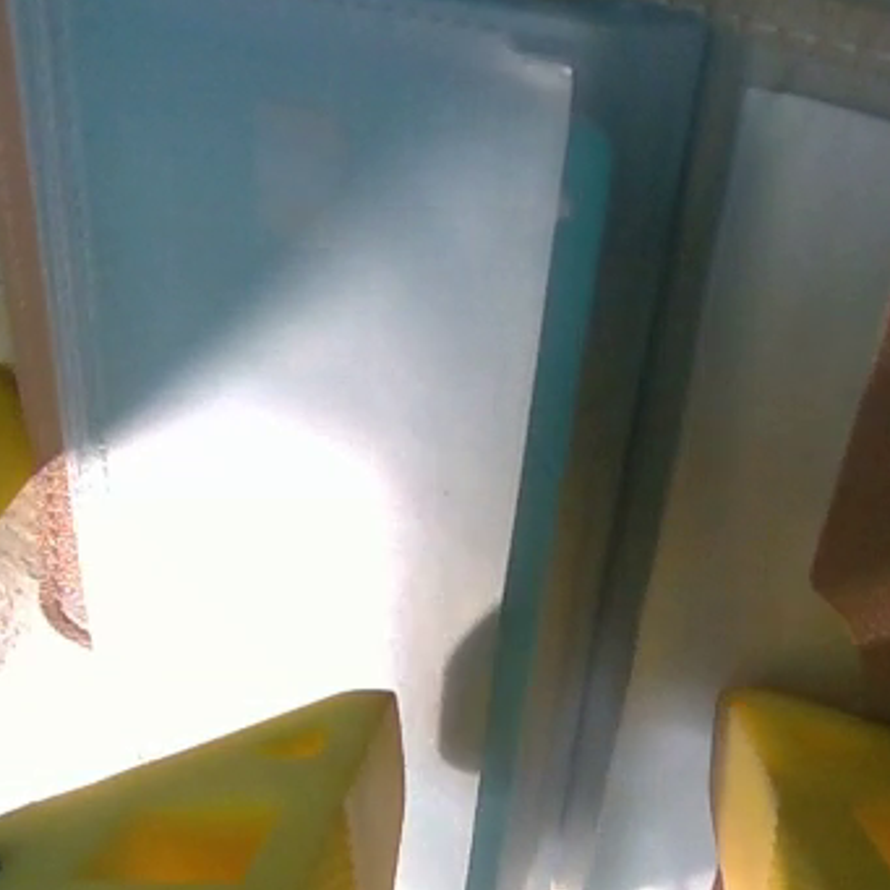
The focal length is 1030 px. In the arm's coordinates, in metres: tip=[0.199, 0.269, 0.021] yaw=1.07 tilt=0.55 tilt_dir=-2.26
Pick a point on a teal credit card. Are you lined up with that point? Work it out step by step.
Teal credit card: at (544, 510)
Spot straight below the gripper: (571, 725)
Gap right in the picture ≈ 0.000 m
Gap up in the picture ≈ 0.024 m
Picture right, in the arm's axes = (cos(yaw), sin(yaw)) = (cos(1.07), sin(1.07)) = (0.480, 0.877)
Picture up, in the arm's axes = (-sin(yaw), cos(yaw)) = (-0.877, 0.480)
Move = gap right × picture right + gap up × picture up = 0.000 × (0.480, 0.877) + 0.024 × (-0.877, 0.480) = (-0.021, 0.012) m
New position = tip + move = (0.199, 0.269) + (-0.021, 0.012) = (0.178, 0.281) m
Distance to move = √((-0.021)² + 0.012²) = 0.024 m
Lined up (within 0.02 m)? 0.024 ≥ 0.02, so no
